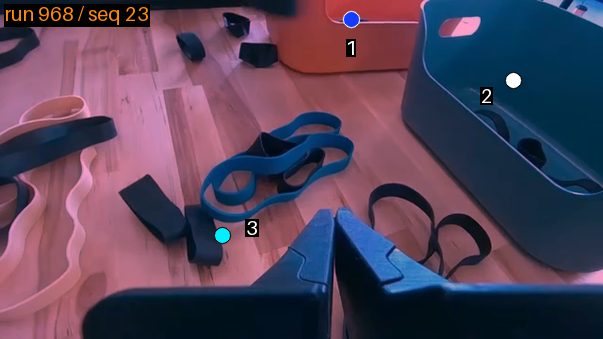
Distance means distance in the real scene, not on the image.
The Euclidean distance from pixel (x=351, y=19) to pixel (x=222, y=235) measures 44.4 centimeters.
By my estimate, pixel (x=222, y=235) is 23.4 centimeters from the camera.
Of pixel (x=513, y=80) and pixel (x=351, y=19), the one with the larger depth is pixel (x=351, y=19).
